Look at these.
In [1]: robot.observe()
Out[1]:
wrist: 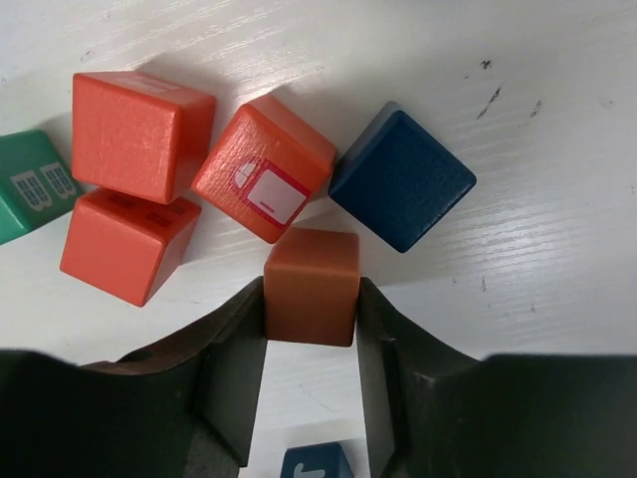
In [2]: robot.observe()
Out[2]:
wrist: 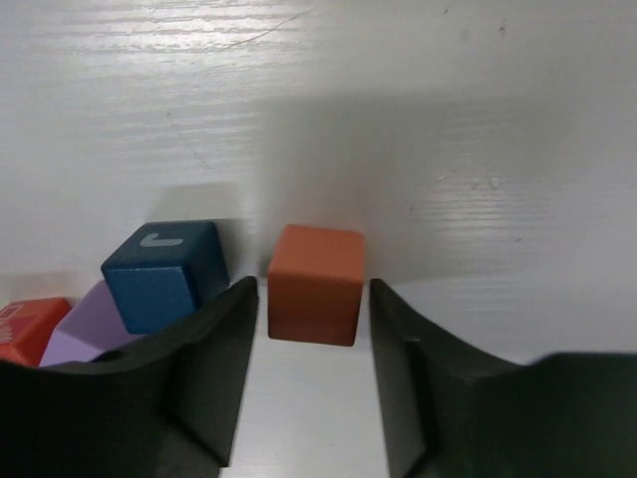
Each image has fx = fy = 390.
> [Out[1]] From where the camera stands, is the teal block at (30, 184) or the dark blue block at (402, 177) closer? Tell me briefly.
The dark blue block.
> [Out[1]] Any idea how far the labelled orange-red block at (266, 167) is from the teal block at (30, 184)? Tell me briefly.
Close to 3.3 inches.
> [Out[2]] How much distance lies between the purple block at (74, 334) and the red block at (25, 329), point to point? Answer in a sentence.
The distance is about 1.2 inches.
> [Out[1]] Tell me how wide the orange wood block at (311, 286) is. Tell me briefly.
Roughly 1.2 inches.
